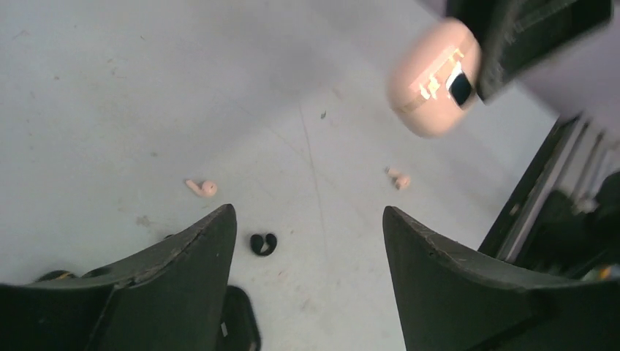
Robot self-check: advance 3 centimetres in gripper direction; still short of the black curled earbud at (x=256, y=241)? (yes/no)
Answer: Yes
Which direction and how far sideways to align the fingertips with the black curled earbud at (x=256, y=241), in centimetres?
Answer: Left: 5.0 centimetres
